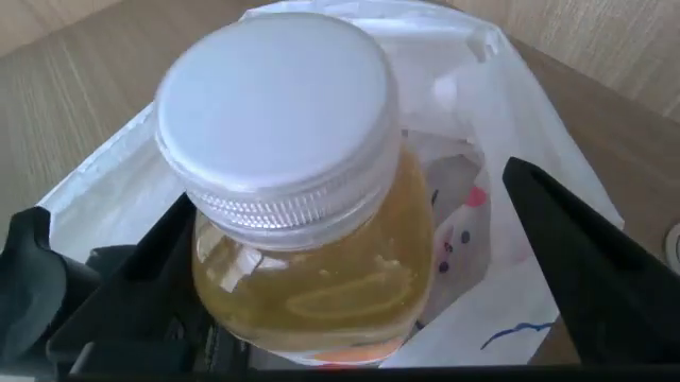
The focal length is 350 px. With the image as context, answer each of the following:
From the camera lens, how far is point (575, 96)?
0.860ft

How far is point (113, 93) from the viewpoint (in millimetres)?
327

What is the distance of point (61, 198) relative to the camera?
0.177 metres

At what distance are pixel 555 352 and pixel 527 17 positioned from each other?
0.239 m

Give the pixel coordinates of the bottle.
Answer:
(288, 138)

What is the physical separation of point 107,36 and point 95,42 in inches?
0.59

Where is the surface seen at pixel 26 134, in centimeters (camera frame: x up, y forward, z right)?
(5.1, 30.9, -28.4)

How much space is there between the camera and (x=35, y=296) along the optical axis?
0.310 feet

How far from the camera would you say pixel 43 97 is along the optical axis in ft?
1.100

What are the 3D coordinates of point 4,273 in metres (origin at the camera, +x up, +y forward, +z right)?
(-0.024, 0.097, -0.095)

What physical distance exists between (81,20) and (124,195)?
1.179 ft

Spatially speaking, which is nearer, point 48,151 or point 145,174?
point 145,174

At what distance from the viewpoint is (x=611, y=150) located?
0.238 meters

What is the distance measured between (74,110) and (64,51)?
10.8cm

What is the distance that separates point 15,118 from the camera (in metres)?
0.323

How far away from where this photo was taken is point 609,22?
0.221 m

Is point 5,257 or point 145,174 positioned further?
point 145,174

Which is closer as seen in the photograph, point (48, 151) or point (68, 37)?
point (48, 151)
